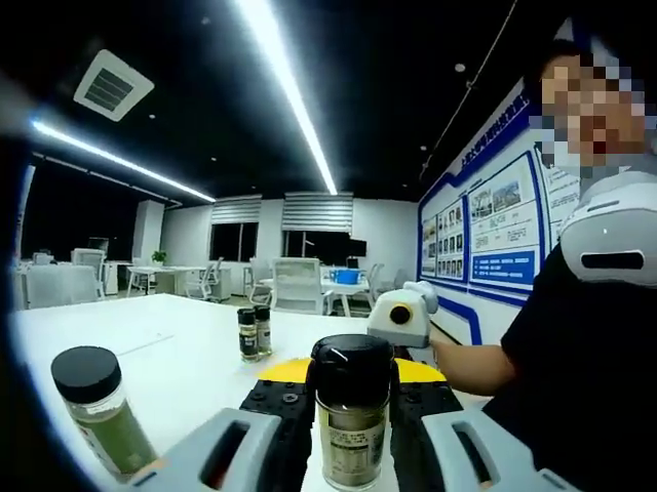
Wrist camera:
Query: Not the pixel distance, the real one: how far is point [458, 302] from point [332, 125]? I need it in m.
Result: about 2.71 m
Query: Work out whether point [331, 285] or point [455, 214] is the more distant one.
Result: point [455, 214]
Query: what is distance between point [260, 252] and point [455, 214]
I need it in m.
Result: about 4.00 m
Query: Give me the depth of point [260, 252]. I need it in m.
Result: about 4.65 m
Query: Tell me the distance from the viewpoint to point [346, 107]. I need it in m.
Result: about 2.00 m
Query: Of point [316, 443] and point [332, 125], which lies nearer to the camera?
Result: point [316, 443]
